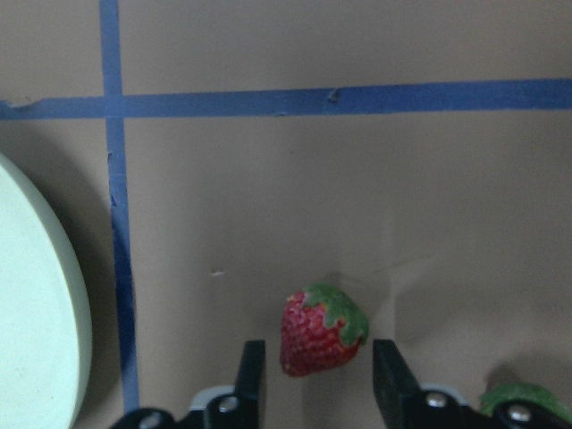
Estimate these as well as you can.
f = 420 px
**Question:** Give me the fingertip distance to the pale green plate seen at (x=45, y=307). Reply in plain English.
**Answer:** 0.139 metres, roughly.

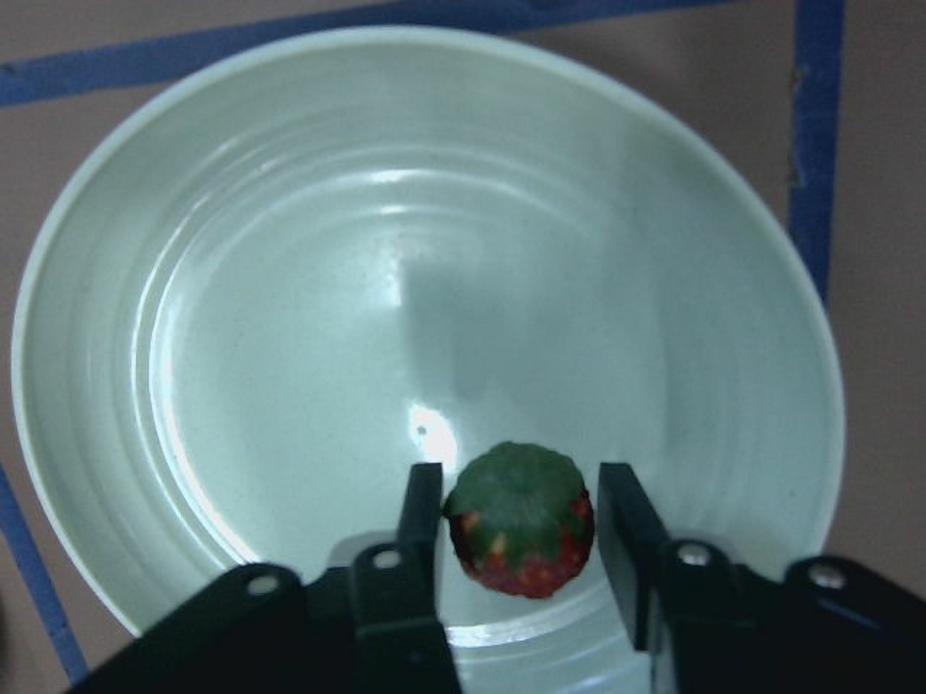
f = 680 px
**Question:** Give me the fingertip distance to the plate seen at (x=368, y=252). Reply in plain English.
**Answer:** 0.071 metres, roughly.

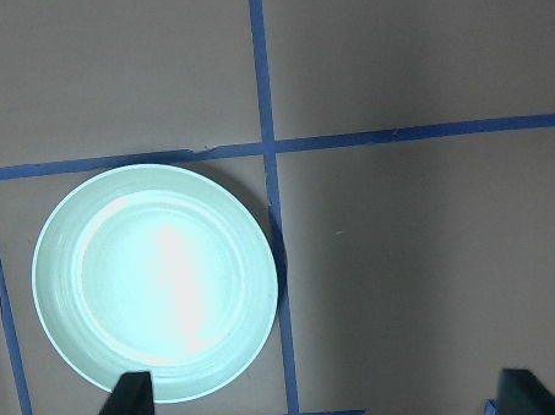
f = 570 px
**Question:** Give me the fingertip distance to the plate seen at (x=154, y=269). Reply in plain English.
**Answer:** 0.331 metres, roughly.

